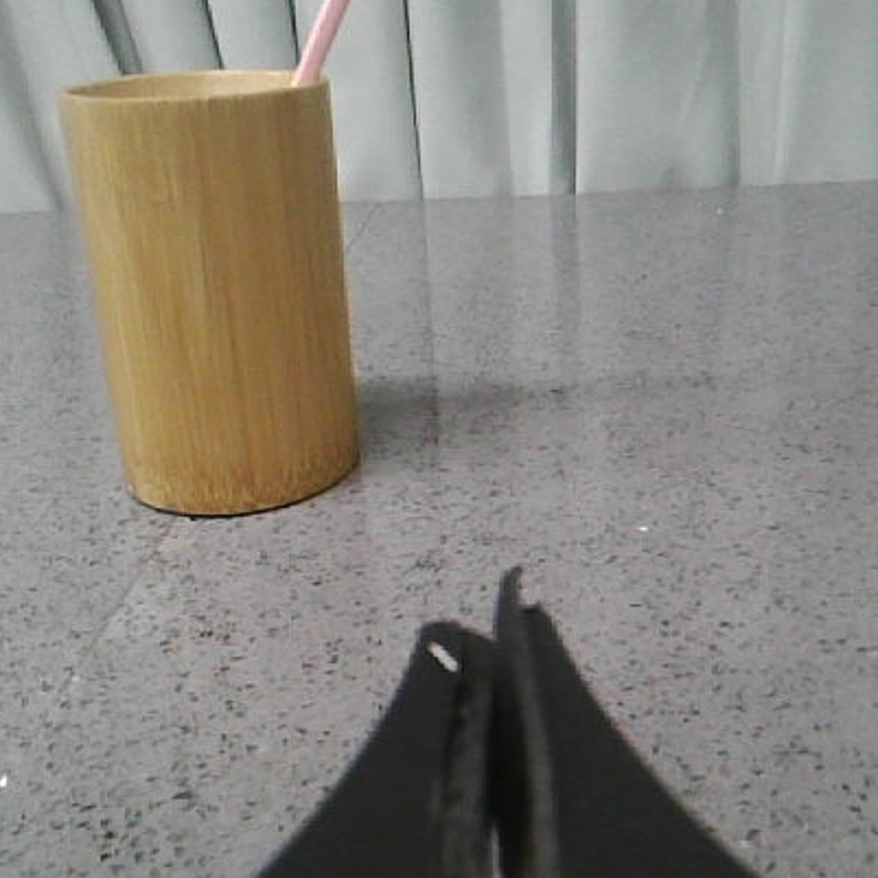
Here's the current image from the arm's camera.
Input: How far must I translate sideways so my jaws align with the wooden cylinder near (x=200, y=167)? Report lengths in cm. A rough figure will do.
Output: left by 8 centimetres
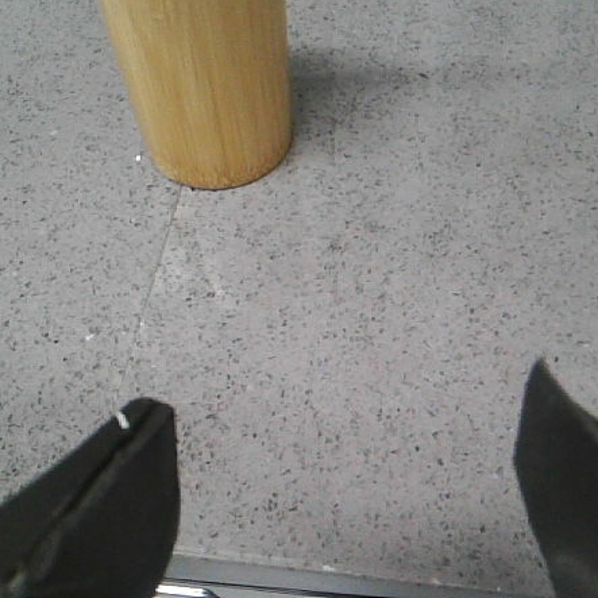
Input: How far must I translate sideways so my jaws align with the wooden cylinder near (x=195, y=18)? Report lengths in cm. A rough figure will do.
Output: left by 6 centimetres
